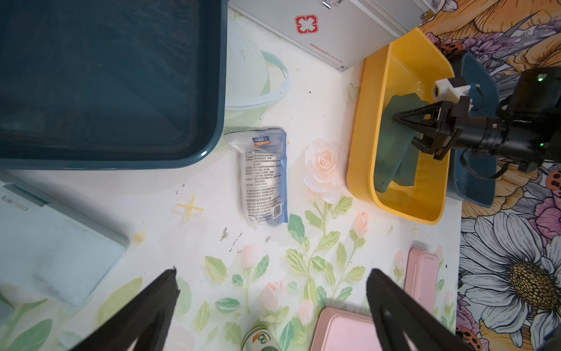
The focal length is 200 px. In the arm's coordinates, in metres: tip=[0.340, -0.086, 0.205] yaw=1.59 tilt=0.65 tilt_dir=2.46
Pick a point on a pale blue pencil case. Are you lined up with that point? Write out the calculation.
Pale blue pencil case: at (55, 252)
Spot straight below the gripper: (211, 210)
Offset right in the picture ≈ -0.147 m
Offset up in the picture ≈ -0.022 m
Picture right, in the arm's axes = (cos(yaw), sin(yaw)) = (cos(1.59), sin(1.59)) = (-0.019, 1.000)
Picture up, in the arm's axes = (-sin(yaw), cos(yaw)) = (-1.000, -0.019)
Move = offset right · picture right + offset up · picture up = -0.147 · (-0.019, 1.000) + (-0.022) · (-1.000, -0.019) = (0.025, -0.147) m
Goal = tip + move = (0.340, -0.086) + (0.025, -0.147) = (0.365, -0.233) m
Length of the move = √(0.025² + (-0.147)²) = 0.149 m
Lined up (within 0.02 m)? 0.149 ≥ 0.02, so no
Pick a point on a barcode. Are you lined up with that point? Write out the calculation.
Barcode: at (277, 210)
Spot straight below the gripper: (211, 210)
Offset right in the picture ≈ 0.091 m
Offset up in the picture ≈ -0.004 m
Picture right, in the arm's axes = (cos(yaw), sin(yaw)) = (cos(1.59), sin(1.59)) = (-0.019, 1.000)
Picture up, in the arm's axes = (-sin(yaw), cos(yaw)) = (-1.000, -0.019)
Move = offset right · picture right + offset up · picture up = 0.091 · (-0.019, 1.000) + (-0.004) · (-1.000, -0.019) = (0.002, 0.091) m
Goal = tip + move = (0.340, -0.086) + (0.002, 0.091) = (0.342, 0.005) m
Length of the move = √(0.002² + 0.091²) = 0.091 m
Lined up (within 0.02 m)? 0.091 ≥ 0.02, so no
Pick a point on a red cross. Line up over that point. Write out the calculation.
Red cross: at (306, 24)
Spot straight below the gripper: (211, 210)
Offset right in the picture ≈ 0.133 m
Offset up in the picture ≈ 0.259 m
Picture right, in the arm's axes = (cos(yaw), sin(yaw)) = (cos(1.59), sin(1.59)) = (-0.019, 1.000)
Picture up, in the arm's axes = (-sin(yaw), cos(yaw)) = (-1.000, -0.019)
Move = offset right · picture right + offset up · picture up = 0.133 · (-0.019, 1.000) + 0.259 · (-1.000, -0.019) = (-0.262, 0.128) m
Goal = tip + move = (0.340, -0.086) + (-0.262, 0.128) = (0.078, 0.042) m
Length of the move = √((-0.262)² + 0.128²) = 0.292 m
Lined up already (within 0.02 m)? 0.292 ≥ 0.02, so no
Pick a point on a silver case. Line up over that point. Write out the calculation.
Silver case: at (349, 30)
Spot straight below the gripper: (211, 210)
Offset right in the picture ≈ 0.188 m
Offset up in the picture ≈ 0.248 m
Picture right, in the arm's axes = (cos(yaw), sin(yaw)) = (cos(1.59), sin(1.59)) = (-0.019, 1.000)
Picture up, in the arm's axes = (-sin(yaw), cos(yaw)) = (-1.000, -0.019)
Move = offset right · picture right + offset up · picture up = 0.188 · (-0.019, 1.000) + 0.248 · (-1.000, -0.019) = (-0.252, 0.183) m
Goal = tip + move = (0.340, -0.086) + (-0.252, 0.183) = (0.088, 0.097) m
Length of the move = √((-0.252)² + 0.183²) = 0.311 m
Lined up already (within 0.02 m)? 0.311 ≥ 0.02, so no
